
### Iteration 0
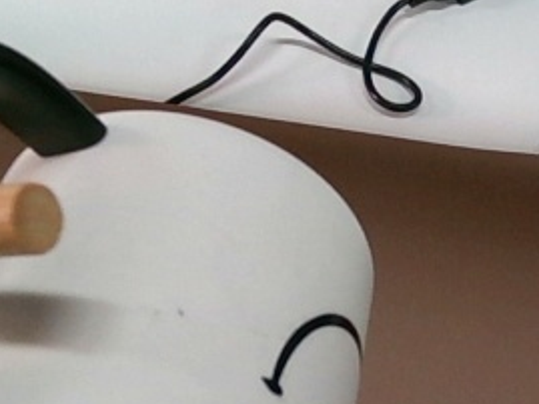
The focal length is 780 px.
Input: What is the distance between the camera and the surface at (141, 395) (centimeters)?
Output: I'd say 10.9 centimeters.
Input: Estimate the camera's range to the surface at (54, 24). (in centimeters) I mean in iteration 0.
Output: Looks like 61.0 centimeters.

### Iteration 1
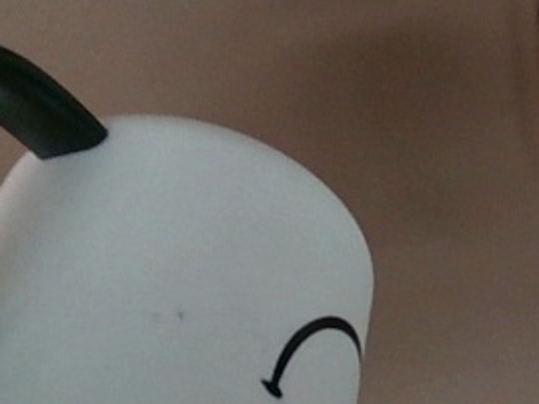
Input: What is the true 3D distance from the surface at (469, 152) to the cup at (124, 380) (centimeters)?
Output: I get 29.2 centimeters.
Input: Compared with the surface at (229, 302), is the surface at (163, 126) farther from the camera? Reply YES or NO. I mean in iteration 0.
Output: YES
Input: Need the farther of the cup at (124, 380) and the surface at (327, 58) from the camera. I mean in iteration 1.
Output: I think the surface at (327, 58).
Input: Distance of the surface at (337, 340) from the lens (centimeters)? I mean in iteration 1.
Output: It's roughly 14.5 centimeters from the lens.
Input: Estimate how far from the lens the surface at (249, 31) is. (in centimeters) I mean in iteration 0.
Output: Depth: 60.2 centimeters.
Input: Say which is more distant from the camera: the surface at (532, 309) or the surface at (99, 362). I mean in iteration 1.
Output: The surface at (532, 309) is deeper.
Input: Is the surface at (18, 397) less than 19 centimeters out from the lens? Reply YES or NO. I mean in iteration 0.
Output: YES
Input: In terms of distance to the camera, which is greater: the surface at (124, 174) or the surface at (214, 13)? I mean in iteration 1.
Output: The surface at (214, 13) sits farther back.
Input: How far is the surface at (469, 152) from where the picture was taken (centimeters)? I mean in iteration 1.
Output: The camera is 37.7 centimeters from the surface at (469, 152).
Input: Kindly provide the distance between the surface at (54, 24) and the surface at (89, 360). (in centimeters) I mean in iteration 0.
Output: Just about 53.8 centimeters.
